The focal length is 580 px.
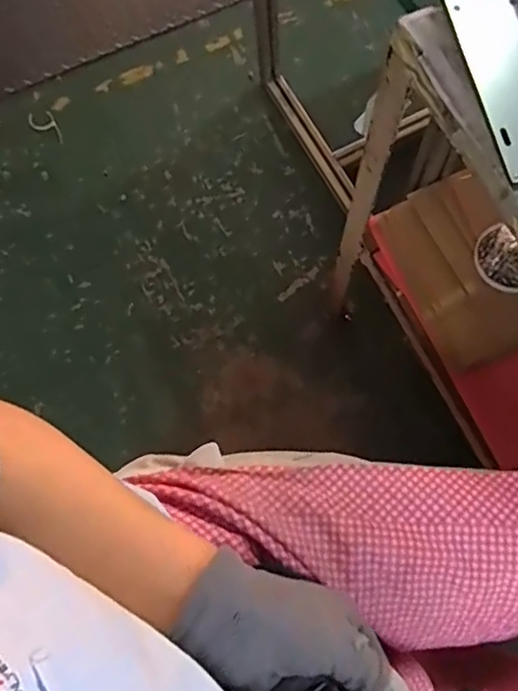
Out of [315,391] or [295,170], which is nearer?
[315,391]

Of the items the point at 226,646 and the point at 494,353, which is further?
the point at 494,353

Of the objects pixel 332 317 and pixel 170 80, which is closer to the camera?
pixel 332 317

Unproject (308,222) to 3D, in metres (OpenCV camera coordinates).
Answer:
(0.111, -0.275, 1.276)

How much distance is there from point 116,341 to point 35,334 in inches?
6.68

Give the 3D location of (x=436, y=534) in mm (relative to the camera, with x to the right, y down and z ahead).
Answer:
(140, 148, 462)

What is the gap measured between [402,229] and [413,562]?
1.666 ft

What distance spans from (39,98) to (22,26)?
1.220ft

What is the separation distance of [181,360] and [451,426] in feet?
1.778

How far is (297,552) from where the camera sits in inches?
17.32

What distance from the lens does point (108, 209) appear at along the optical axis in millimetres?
1298

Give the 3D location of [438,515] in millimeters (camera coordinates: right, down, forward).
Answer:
(145, 135, 469)

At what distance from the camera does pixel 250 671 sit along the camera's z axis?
32.4 cm

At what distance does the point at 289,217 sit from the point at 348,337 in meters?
0.313

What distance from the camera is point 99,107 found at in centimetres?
140.5

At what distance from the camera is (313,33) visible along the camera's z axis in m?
1.426

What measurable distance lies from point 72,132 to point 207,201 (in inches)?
15.50

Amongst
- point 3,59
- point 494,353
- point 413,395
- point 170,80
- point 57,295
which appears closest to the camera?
point 494,353

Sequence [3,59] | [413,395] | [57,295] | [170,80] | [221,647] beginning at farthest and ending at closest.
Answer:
[3,59], [170,80], [57,295], [413,395], [221,647]

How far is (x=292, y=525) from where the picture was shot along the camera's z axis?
456 mm

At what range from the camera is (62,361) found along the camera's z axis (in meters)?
1.227

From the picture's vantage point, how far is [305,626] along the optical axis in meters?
0.321

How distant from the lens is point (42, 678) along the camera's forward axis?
20.6cm
